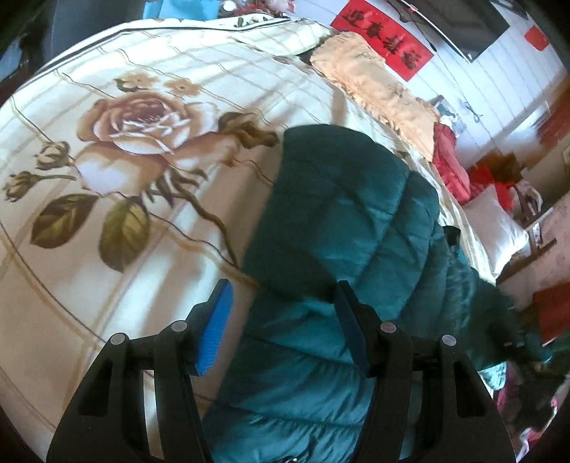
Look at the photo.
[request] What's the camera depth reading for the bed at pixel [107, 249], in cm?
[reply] 11.7 cm
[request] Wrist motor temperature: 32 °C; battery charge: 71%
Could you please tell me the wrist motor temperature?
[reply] 32 °C
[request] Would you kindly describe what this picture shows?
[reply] Two dark gripper fingers with blue edges are in front of a dark green garment lying on a bed with a rose-patterned cover, with pillows and some red items in the background.
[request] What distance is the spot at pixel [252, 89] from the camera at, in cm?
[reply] 29.1 cm
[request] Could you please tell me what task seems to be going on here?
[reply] A dark green garment seems to be being folded or laid out on a bed.
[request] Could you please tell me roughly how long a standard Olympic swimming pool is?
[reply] A standard Olympic swimming pool is 50 metres long.
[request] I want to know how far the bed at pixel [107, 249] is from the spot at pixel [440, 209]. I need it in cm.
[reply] 62.7 cm
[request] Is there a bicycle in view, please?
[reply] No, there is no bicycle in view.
